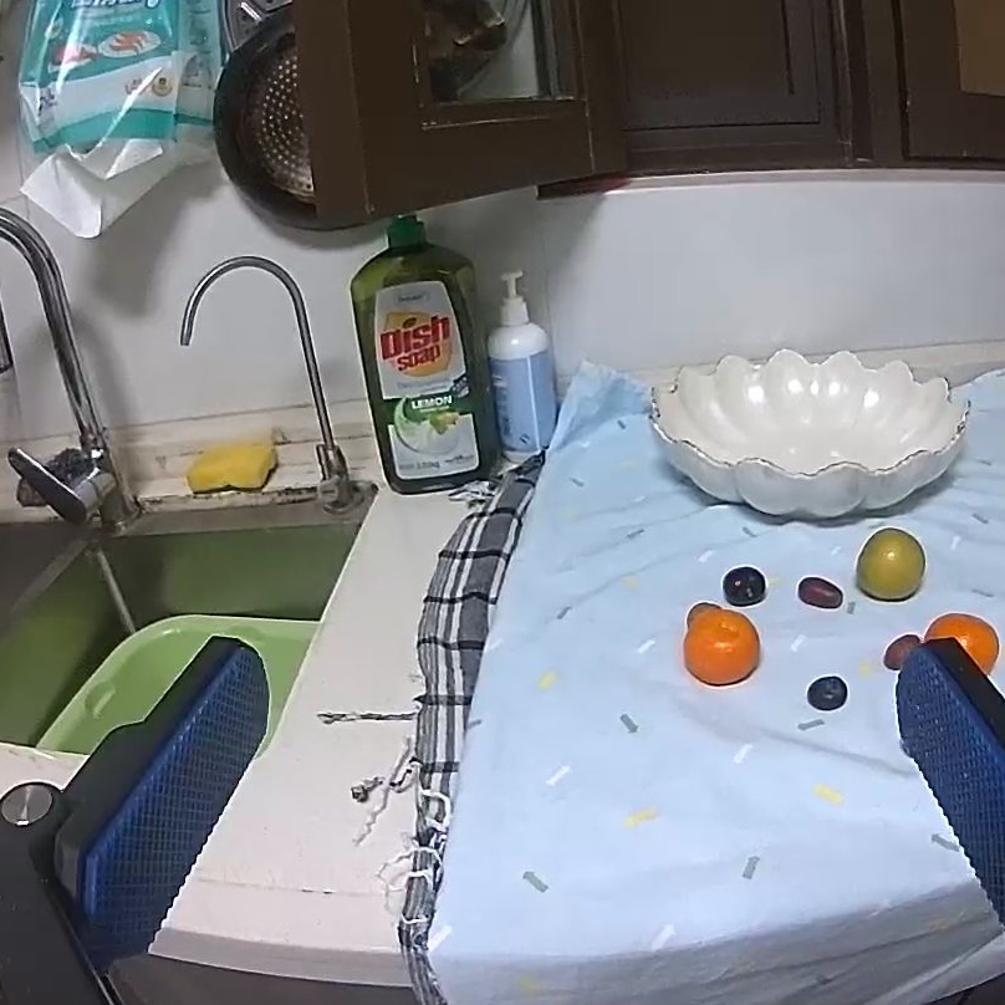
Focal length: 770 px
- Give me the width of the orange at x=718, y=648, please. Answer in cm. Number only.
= 4.4
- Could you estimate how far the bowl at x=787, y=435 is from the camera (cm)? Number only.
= 72.8
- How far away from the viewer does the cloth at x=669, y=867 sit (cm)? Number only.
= 30.5
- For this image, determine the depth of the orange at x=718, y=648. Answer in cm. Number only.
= 42.0
